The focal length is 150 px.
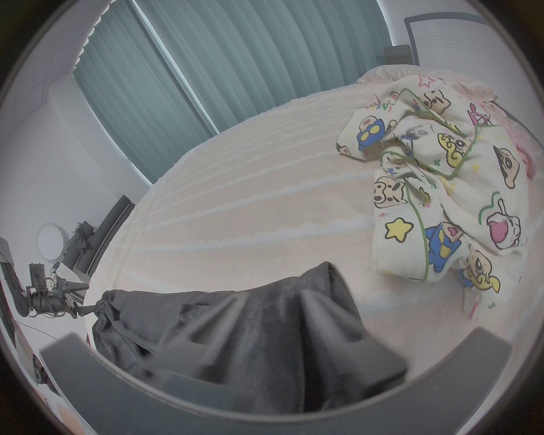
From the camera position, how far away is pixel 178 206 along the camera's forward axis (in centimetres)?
37.3

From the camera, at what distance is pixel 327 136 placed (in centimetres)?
28.0

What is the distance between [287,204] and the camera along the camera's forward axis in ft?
0.638

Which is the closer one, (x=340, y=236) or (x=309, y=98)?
(x=340, y=236)

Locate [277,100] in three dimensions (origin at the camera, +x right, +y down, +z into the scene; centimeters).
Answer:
(5.1, -102.2, 107.8)

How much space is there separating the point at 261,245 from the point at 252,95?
4.669 ft

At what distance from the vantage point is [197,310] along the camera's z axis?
0.327 feet

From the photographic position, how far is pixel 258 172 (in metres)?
0.290

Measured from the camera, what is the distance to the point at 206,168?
491mm

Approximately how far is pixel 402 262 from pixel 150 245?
46.4cm

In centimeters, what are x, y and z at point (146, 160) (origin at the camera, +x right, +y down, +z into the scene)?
(-181.0, -83.0, 163.9)

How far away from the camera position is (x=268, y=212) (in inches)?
7.88

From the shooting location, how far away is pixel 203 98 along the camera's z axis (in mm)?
1069

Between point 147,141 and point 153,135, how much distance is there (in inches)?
6.72

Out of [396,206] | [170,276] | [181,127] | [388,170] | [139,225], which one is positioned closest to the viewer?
[396,206]

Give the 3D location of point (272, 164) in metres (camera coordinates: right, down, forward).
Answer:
(0.002, -0.105, 0.285)

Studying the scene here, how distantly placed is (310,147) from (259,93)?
1.224 meters

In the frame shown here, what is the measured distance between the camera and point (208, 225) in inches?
9.64

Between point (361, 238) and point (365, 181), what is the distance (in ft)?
0.278

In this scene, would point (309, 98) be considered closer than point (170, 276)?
No

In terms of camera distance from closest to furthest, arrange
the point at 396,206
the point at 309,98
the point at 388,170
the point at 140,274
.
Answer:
the point at 396,206, the point at 388,170, the point at 140,274, the point at 309,98

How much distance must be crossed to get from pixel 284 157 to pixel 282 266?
224 mm

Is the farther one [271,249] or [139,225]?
[139,225]
